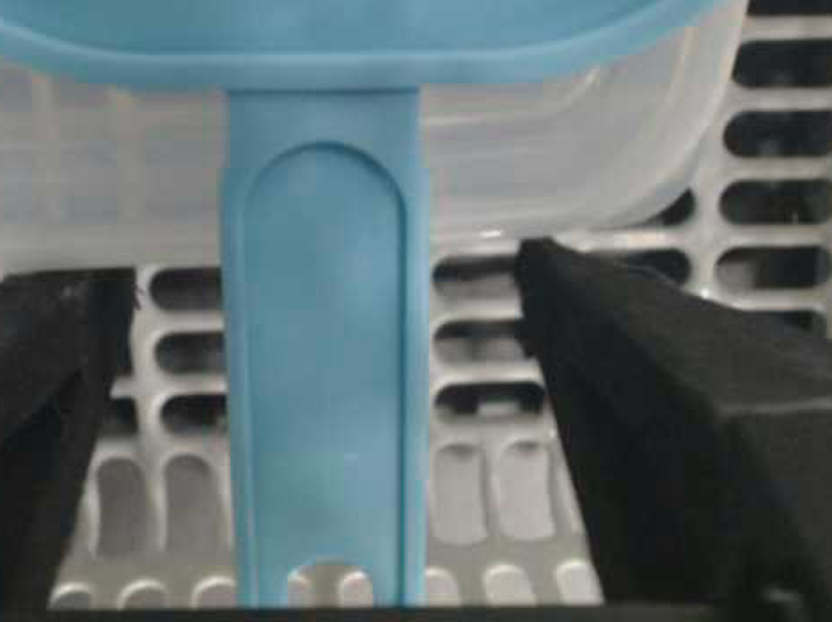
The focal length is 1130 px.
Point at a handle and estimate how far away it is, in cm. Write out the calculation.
Location: (325, 403)
Endpoints: (225, 350), (427, 347)
Size in the image = √((427 - 225)² + (350 - 347)²) = 202 px
Physical size ≈ 2.5 cm
Depth = focal length · physical size / size in the image = 1130 · 2.5 / 202 = 14.0 cm
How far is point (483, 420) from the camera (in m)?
0.239
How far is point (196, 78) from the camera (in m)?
0.130
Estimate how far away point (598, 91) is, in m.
0.141
